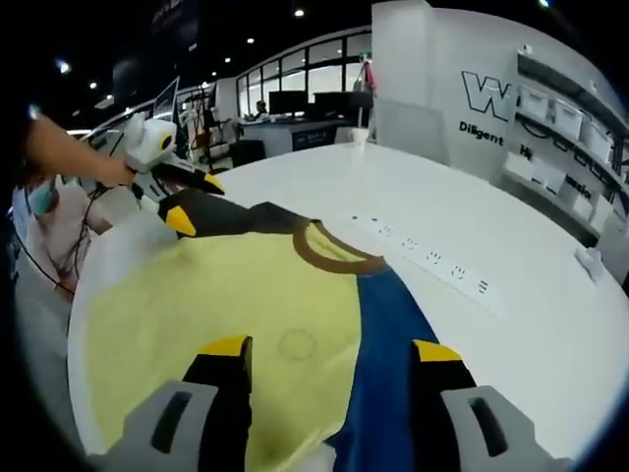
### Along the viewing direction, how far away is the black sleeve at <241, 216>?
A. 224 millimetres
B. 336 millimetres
B

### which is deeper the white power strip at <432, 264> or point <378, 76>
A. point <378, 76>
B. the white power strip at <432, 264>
A

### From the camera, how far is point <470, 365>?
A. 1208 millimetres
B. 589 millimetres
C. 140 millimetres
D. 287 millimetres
C

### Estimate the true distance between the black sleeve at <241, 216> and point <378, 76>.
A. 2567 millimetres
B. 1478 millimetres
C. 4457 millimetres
A

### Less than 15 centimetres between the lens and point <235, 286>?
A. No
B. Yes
A

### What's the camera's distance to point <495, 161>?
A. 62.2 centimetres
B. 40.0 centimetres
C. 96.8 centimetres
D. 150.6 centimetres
D

